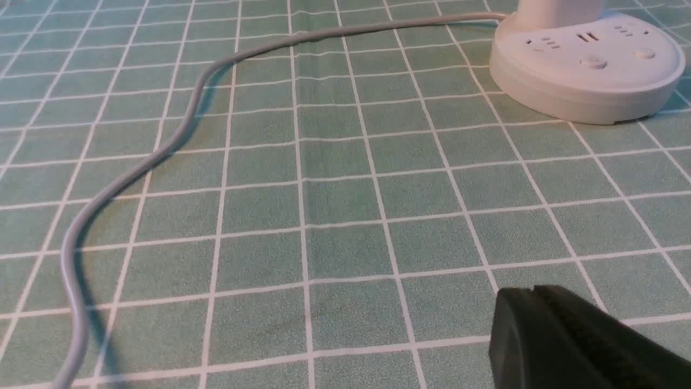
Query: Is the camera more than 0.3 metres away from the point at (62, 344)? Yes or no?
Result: no
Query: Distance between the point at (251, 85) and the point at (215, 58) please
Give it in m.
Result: 0.056 metres
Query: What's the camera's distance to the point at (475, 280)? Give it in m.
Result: 0.252 metres
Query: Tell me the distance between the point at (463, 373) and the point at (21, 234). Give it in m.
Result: 0.255 metres
